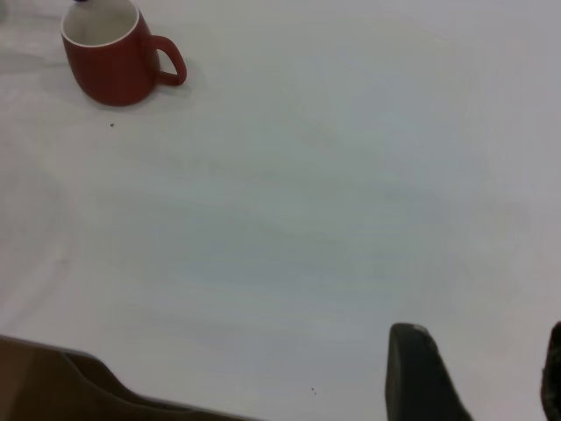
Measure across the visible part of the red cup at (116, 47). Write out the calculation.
Actual size ≈ 8.9 cm
Edge pixels: (71, 66), (151, 34)
Size in pixels = sqrt((151 - 71)^2 + (66 - 34)^2) = 86 px
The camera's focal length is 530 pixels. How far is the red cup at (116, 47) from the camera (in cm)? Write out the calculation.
Depth = focal length * actual size / size in pixels = 530 * 8.9 / 86 = 54.8 cm
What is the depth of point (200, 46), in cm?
64.0
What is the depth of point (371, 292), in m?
0.484
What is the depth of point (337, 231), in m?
0.514
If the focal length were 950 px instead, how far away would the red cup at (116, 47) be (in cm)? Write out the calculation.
Depth = focal length * actual size / size in pixels = 950 * 8.9 / 86 = 98.3 cm
